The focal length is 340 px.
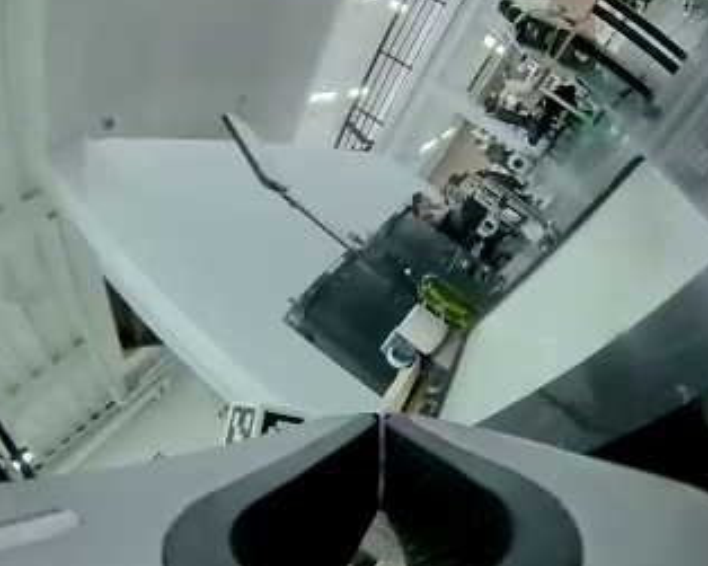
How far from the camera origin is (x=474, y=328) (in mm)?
640

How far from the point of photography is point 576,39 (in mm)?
1830

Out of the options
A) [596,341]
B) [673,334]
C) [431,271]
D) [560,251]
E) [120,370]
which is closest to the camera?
[673,334]

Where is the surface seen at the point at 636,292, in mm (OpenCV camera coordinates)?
(238, 13, 235)

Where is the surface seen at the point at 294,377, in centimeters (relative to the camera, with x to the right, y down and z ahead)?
(-19.9, 31.4, 111.7)

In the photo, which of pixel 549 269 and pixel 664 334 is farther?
pixel 549 269

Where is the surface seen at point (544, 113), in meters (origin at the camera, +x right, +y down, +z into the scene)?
(2.389, -2.109, 3.583)

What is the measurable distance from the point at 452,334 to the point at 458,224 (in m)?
2.677

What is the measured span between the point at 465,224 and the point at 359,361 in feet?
7.297

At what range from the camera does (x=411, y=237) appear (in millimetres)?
2226

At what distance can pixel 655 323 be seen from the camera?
18.7cm

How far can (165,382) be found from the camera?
3763mm

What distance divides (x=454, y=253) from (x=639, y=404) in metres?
2.192

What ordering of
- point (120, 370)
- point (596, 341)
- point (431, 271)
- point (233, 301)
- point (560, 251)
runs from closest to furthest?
point (596, 341) < point (560, 251) < point (233, 301) < point (431, 271) < point (120, 370)

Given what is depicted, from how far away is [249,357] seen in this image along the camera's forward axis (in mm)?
1098

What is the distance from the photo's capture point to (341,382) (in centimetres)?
117.7

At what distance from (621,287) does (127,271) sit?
1.425 meters

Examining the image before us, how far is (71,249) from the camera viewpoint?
66.94 inches

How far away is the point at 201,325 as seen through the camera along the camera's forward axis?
1.096 m

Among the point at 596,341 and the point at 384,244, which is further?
the point at 384,244

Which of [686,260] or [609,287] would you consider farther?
[609,287]

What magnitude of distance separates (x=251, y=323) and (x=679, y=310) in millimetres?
1173

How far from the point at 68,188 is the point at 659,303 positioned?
5.744 feet
